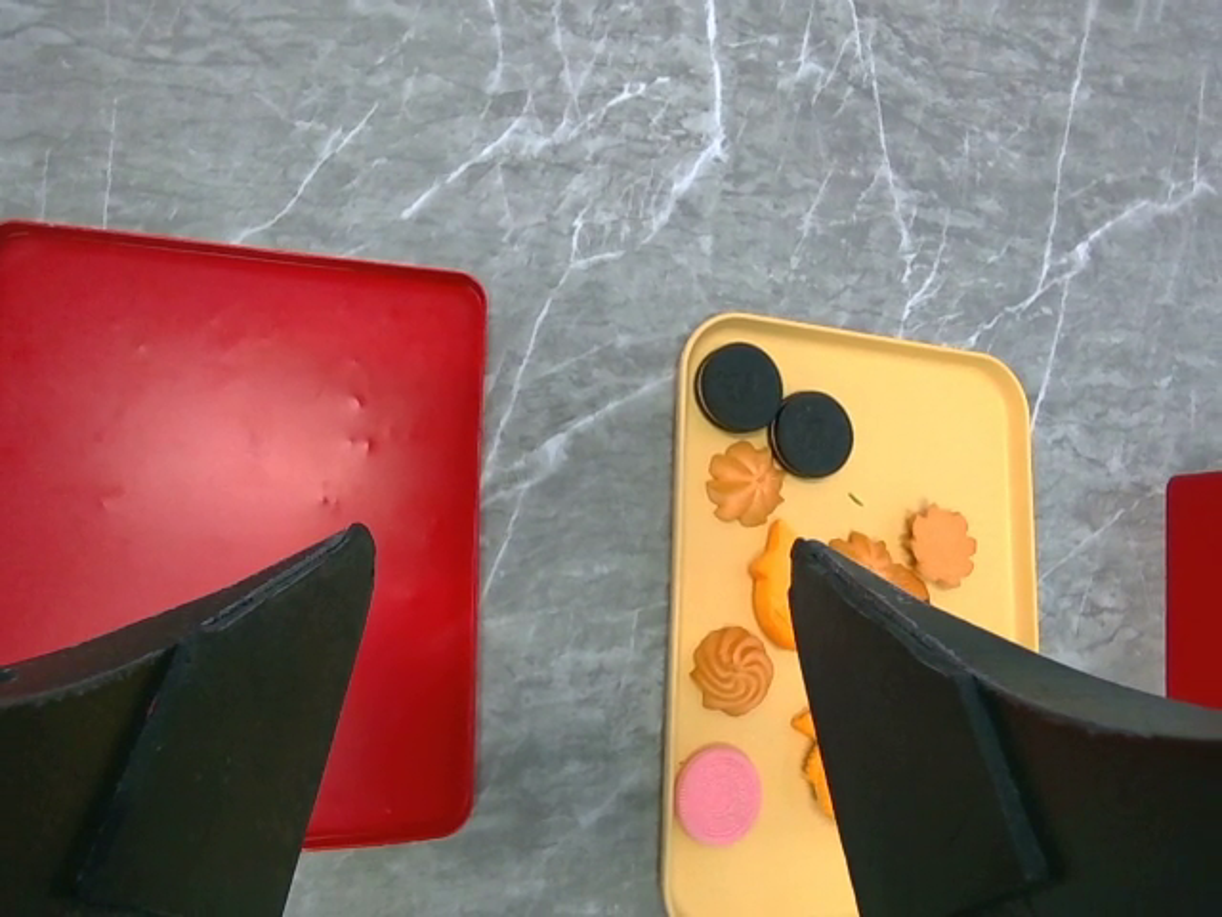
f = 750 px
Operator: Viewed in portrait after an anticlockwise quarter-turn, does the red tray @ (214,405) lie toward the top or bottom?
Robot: bottom
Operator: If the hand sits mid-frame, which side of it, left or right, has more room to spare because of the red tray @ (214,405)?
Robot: right
